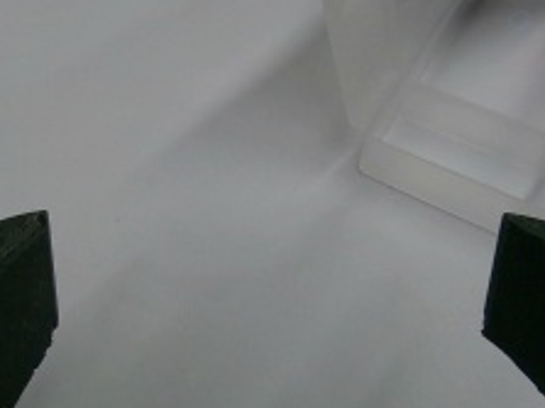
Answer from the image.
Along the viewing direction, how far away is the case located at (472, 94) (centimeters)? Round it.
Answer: Depth: 26 cm.
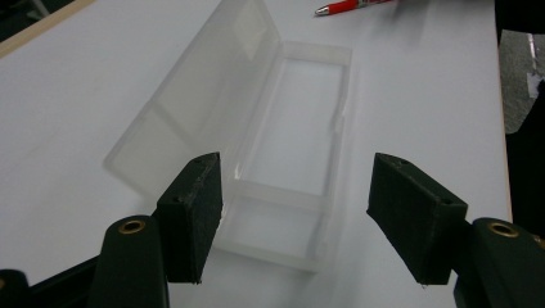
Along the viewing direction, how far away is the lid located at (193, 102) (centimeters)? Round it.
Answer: Depth: 18 cm.
